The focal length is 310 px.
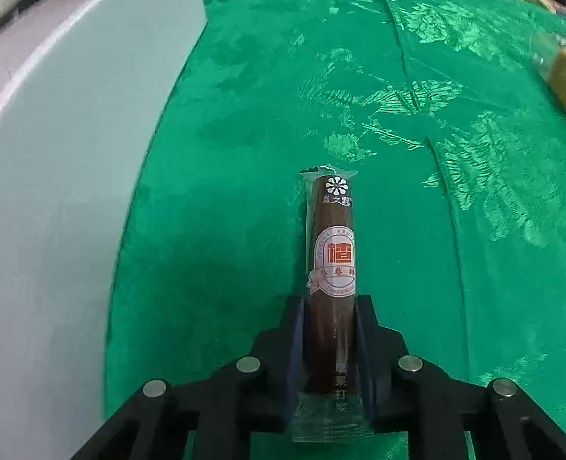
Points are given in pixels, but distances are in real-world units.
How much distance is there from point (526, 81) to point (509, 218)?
16.2cm

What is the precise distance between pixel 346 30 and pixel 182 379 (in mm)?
275

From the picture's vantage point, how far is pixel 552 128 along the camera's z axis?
0.159 m

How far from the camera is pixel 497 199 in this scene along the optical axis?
0.139 meters

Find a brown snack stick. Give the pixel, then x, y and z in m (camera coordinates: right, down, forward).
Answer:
[333,252], at (0.020, 0.009, 0.126)

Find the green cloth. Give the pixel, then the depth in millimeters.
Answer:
[273,92], 191 millimeters

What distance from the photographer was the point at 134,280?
14.2cm

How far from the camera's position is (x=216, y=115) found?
187mm

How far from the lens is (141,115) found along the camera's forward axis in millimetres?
168

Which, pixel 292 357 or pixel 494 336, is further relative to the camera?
pixel 494 336

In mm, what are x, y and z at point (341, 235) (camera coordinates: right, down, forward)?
(25, 2, 130)

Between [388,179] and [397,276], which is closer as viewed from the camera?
[397,276]

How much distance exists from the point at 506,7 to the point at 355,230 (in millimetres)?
433

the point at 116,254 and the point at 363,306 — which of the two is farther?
the point at 116,254

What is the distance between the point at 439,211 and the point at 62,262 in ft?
0.575

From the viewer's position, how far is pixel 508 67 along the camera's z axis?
19.3 cm

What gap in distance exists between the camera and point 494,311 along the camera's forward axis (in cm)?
11.4

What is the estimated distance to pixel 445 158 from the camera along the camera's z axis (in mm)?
154

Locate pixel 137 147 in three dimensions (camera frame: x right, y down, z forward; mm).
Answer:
(-88, -48, 167)

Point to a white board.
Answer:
[47, 161]
